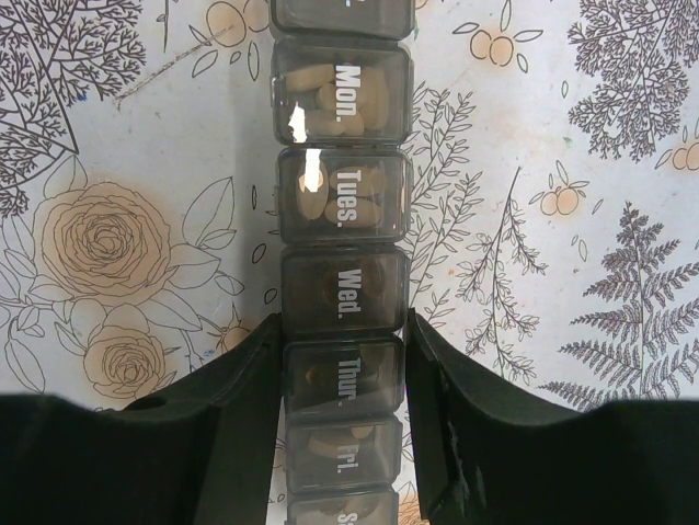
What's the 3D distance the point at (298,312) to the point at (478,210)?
7.7 cm
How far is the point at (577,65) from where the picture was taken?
15.4 cm
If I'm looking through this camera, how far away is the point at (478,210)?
15.9 cm
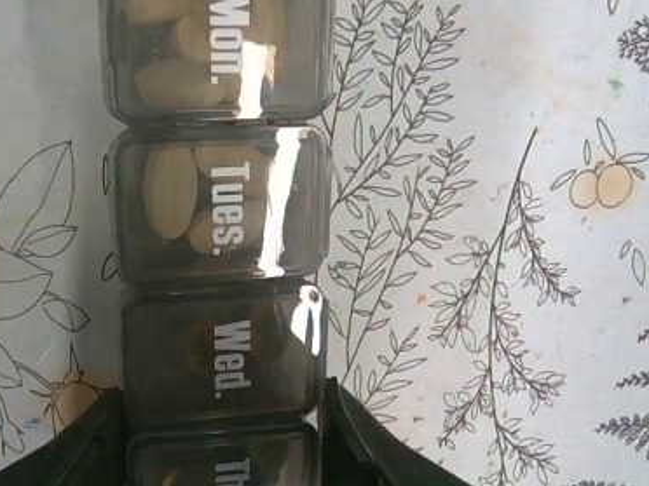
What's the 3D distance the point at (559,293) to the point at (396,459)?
8.8 cm
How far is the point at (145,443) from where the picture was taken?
12.4 cm
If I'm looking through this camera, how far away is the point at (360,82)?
15.2 cm
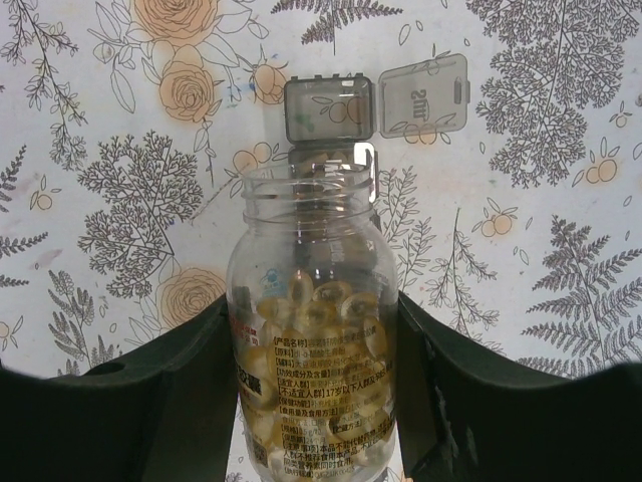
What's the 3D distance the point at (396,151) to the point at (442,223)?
4.4 cm
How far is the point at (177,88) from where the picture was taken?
18.7 cm
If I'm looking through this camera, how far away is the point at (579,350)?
21.7 cm
